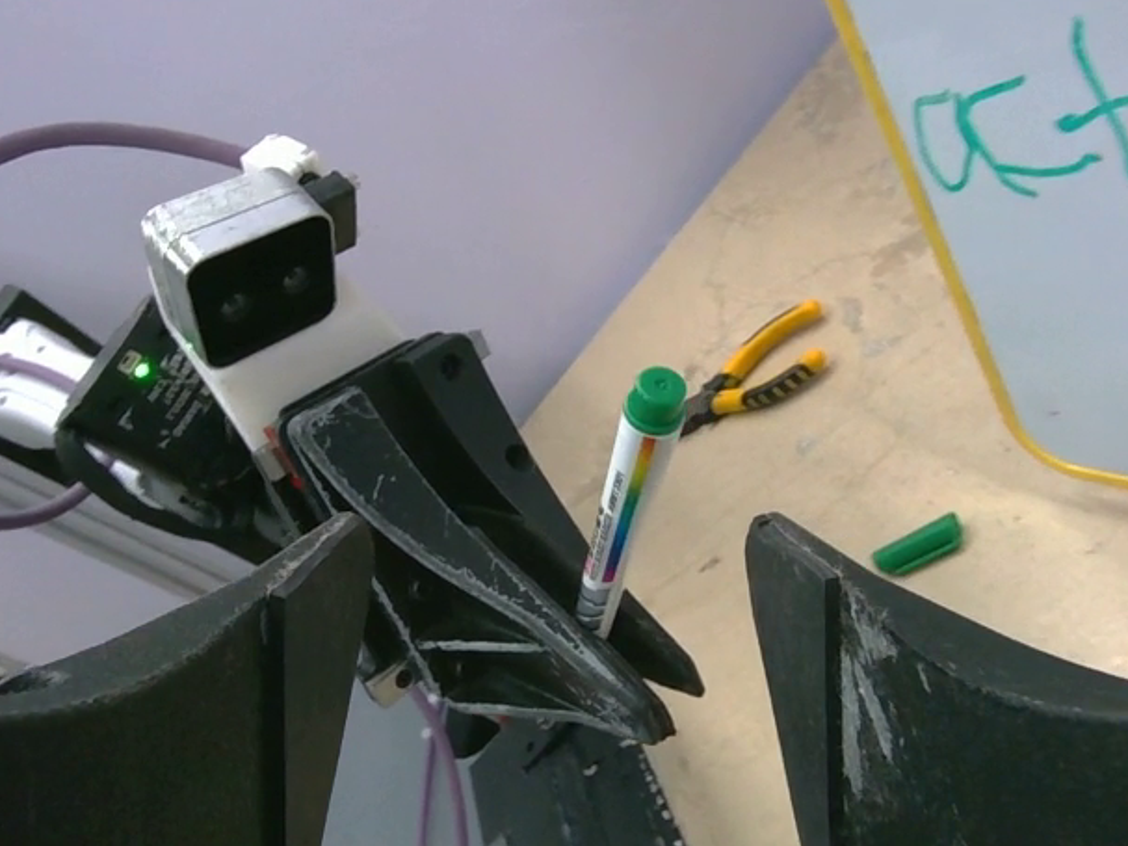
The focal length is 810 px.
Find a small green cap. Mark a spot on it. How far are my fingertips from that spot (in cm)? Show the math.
Where the fingertips would meet: at (558, 587), depth ≈ 14.8 cm
Small green cap: at (655, 404), depth ≈ 13.6 cm
Forward = object depth - fingertip depth = 13.6 - 14.8 = -1.2 cm
Right of the fingertips ≈ 1.6 cm
Down from the fingertips ≈ -3.3 cm
Total distance = √(forward² + right² + down²) = √((-1.2)² + 1.6² + (-3.3)²) = 3.9 cm
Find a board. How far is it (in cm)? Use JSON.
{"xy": [1108, 118], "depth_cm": 21.2}
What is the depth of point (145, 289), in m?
0.674
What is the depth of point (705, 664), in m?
0.435
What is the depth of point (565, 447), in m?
0.698
